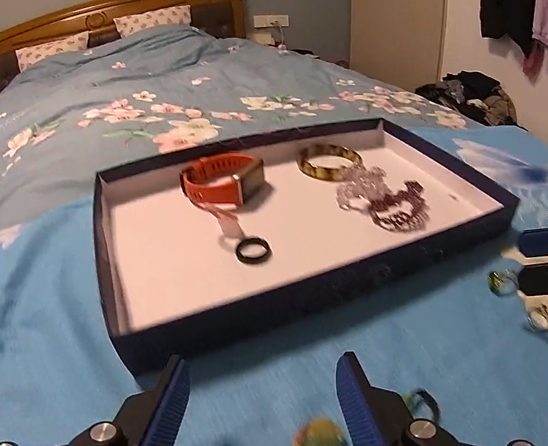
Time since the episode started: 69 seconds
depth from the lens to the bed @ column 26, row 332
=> 0.169 m
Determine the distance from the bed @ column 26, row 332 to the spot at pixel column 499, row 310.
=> 0.292 m
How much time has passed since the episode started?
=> 69 seconds
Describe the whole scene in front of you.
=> A shallow box with a dark rim and a pale inside sits on a blue surface, holding a watch with an orange-red strap, a bangle, a black ring and some beaded jewellery. A few more small ring-like items lie outside it on the blue surface. Behind it is a bed with a floral cover and pillows, and some dark clothes are piled near the wall.
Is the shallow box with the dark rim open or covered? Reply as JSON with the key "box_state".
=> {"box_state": "open"}
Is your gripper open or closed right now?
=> It is open.
